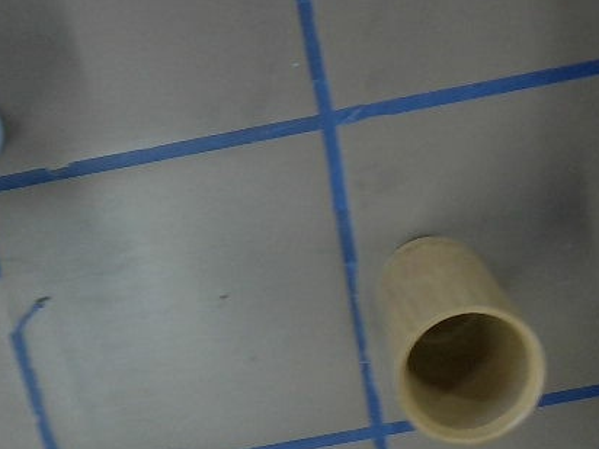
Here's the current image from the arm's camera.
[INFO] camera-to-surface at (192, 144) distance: 45.7 centimetres
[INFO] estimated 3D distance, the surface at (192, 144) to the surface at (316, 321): 15.3 centimetres
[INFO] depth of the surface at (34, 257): 48.2 centimetres
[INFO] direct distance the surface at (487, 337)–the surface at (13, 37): 36.3 centimetres
